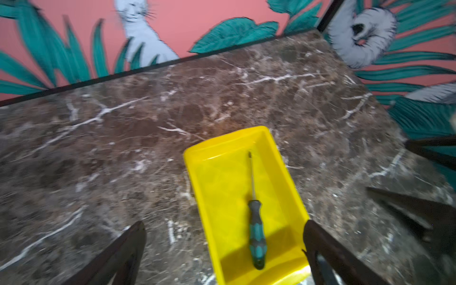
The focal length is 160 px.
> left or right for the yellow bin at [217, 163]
left
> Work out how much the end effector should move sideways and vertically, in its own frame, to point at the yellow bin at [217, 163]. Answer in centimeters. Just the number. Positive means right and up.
[-1.7, -11.9]
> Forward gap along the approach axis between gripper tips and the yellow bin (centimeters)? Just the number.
23.4
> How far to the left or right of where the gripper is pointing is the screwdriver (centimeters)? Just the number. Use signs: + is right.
+6.0
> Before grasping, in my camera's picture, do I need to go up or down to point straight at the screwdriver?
down
